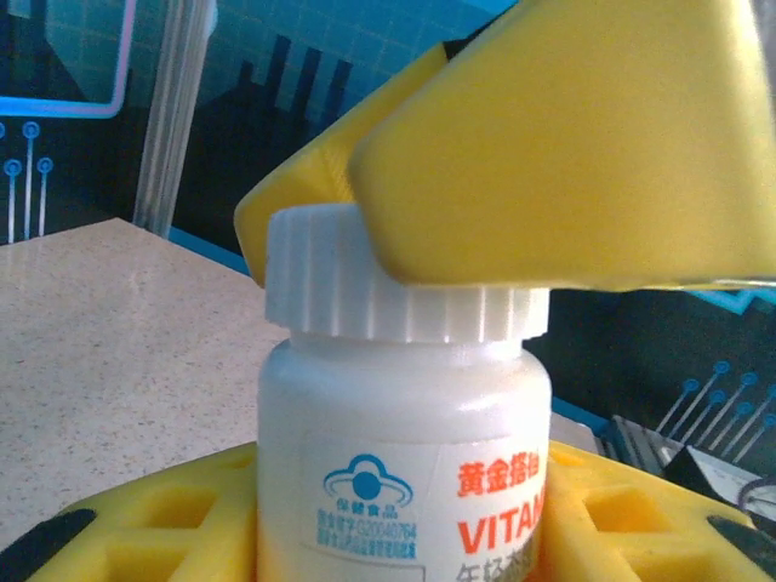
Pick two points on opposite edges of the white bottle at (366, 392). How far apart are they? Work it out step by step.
Actual size ≈ 4.0 cm
Edges: (258, 392), (551, 392)
Apparent size = 551 − 258 = 293 px
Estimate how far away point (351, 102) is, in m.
0.605
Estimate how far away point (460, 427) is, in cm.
5.5
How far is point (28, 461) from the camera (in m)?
0.305
